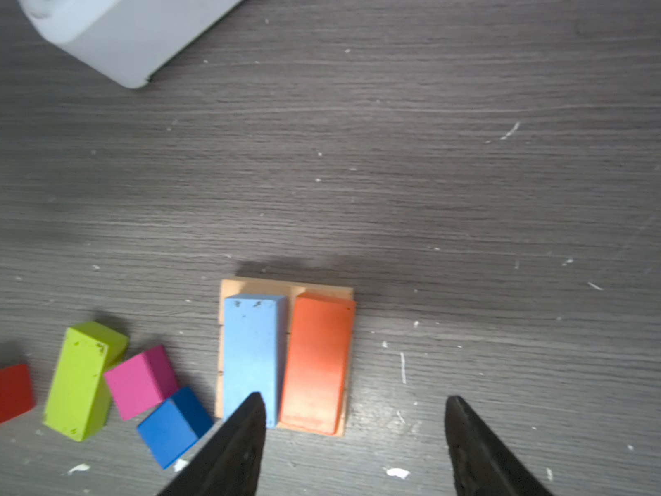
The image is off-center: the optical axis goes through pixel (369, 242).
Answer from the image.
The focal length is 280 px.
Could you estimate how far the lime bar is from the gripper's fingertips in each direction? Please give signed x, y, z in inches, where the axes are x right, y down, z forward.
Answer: (-6.5, 0.3, 3.1)
